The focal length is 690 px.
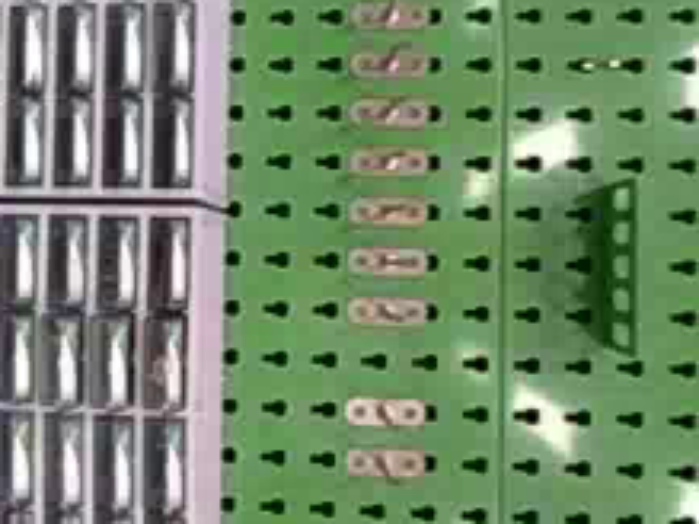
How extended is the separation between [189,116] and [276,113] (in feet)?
0.582

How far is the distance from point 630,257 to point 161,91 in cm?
43.3

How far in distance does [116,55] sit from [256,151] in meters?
0.187

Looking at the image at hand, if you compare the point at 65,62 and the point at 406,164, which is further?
the point at 406,164

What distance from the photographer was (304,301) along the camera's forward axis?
692 millimetres

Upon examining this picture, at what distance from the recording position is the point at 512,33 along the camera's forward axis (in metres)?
0.696

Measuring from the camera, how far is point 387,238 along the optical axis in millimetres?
692

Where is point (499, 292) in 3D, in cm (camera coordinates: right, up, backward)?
(14.4, -2.9, -69.9)

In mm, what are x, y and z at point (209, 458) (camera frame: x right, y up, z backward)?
(-128, -177, -621)

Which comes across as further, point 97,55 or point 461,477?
point 461,477

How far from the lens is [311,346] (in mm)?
693

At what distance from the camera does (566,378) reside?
703 mm

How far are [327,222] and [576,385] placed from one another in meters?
0.287

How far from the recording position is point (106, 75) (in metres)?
0.534

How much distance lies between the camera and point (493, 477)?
0.701 meters

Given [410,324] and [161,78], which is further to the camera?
[410,324]

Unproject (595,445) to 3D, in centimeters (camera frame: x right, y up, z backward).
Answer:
(23.3, -17.6, -70.5)

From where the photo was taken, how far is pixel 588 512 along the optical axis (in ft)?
2.311

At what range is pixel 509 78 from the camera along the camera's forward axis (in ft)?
2.287

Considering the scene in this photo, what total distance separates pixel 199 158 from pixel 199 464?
25.3cm

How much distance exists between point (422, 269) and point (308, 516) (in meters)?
0.268
